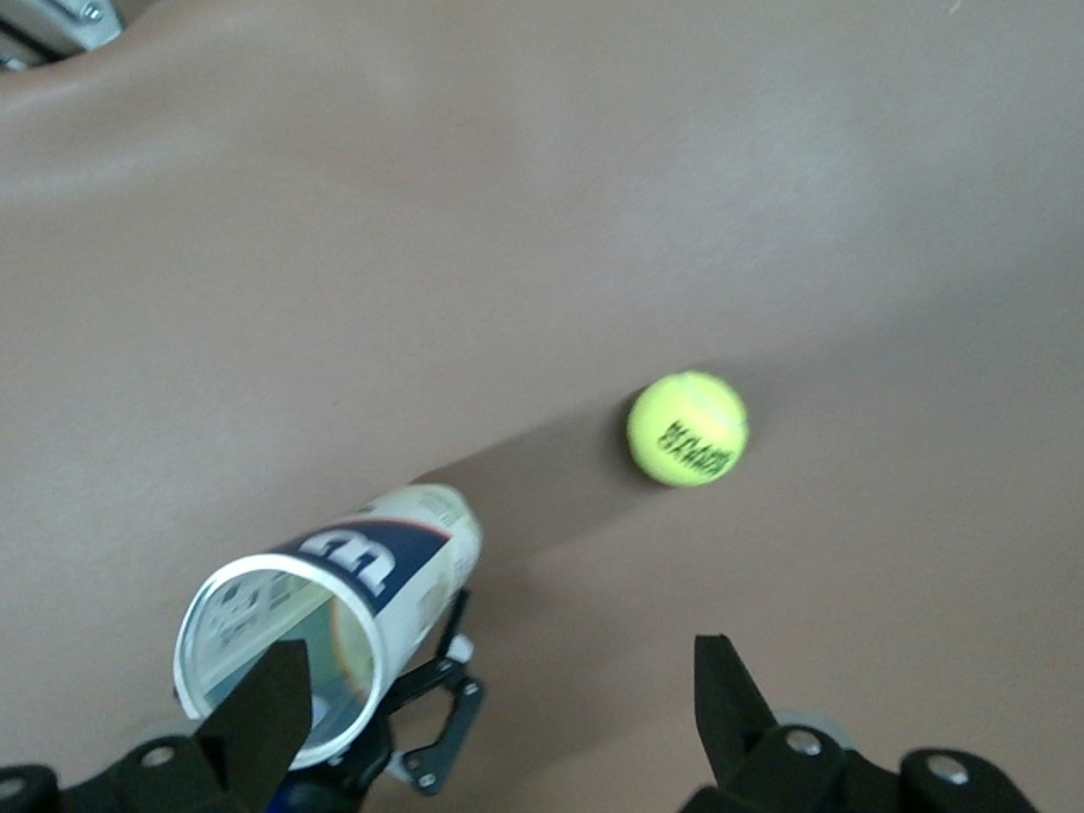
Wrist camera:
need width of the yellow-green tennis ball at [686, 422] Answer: 0.07 m.
